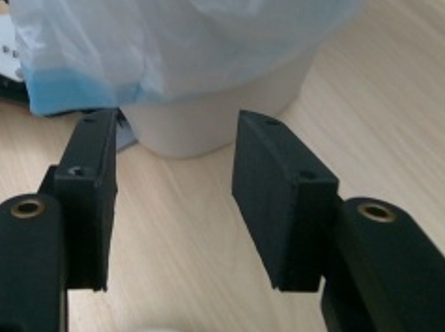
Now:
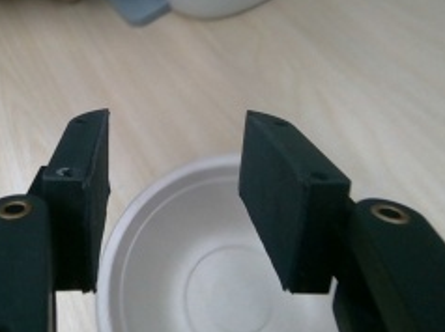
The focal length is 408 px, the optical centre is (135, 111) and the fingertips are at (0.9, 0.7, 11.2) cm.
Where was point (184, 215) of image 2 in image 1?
out of view
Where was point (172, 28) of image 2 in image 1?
[139, 160]
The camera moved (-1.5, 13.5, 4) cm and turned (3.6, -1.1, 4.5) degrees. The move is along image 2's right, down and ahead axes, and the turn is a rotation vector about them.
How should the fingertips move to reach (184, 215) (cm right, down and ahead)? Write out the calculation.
Match in image 1: out of view, so can't triangulate
Depth: about 22.6 cm
Right of the camera = (x - centre x) * depth / focal length = (184 - 135) * 22.6 / 408 = 2.7 cm
Down from the camera = (y - centre y) * depth / focal length = (215 - 111) * 22.6 / 408 = 5.8 cm
From the fingertips = (right, down, depth) - fingertips = (2.7, 5.8, 22.6) - (0.9, 0.7, 11.2) = (1.8, 5.1, 11.4) cm
Between the fingers? no
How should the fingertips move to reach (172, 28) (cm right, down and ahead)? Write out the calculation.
Match in image 1: (139, 160)
Lens distortion: small
Without the rotation = (139, 160) rotated by (-3.6, 1.1, -4.5) degrees = (152, 185)
Shift in y = 185 - 28 = 157 px
Pixels from centre = 185 - 111 = 74 px
Depth = (focal length * move down - pixels from centre * move ahead) / shift = (408 * 13.5 - 74 * 4) / 157 = (5508 - 296) / 157 = 5212 / 157 = 33.2 cm
Right of the camera = (x - centre x) * depth / focal length = (172 - 135) * 33.2 / 408 = 3.0 cm
Down from the camera = (y - centre y) * depth / focal length = (28 - 111) * 33.2 / 408 = -6.8 cm
From the fingertips = (right, down, depth) - fingertips = (3.0, -6.8, 33.2) - (0.9, 0.7, 11.2) = (2.1, -7.5, 22.0) cm
Between the fingers? no
